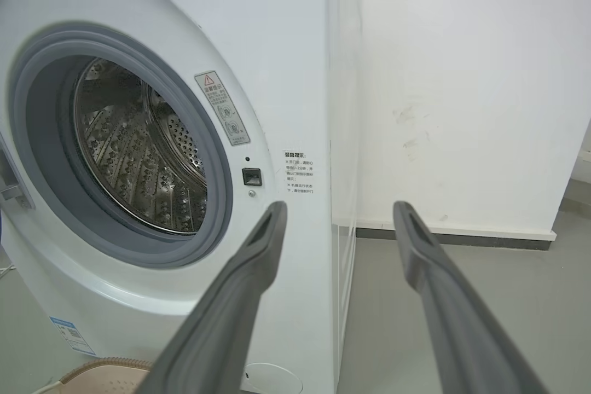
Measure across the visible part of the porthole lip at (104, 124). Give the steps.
Real span ≈ 32.8 cm
Edges: (45, 31), (191, 262)
Apparent span = √((191 - 45)² + (262 - 31)²) = 273 px
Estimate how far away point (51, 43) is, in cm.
28.7
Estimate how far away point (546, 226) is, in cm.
88.9
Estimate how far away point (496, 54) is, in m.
0.717
